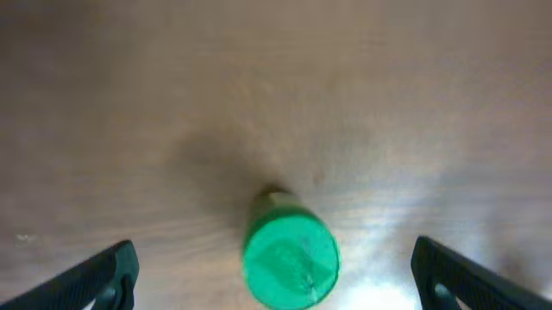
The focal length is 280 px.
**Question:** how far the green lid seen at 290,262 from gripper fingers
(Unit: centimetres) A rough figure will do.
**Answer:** 10 cm.

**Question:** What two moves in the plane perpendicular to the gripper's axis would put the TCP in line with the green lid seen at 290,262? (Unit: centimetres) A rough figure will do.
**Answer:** 1 cm right, then 7 cm down.

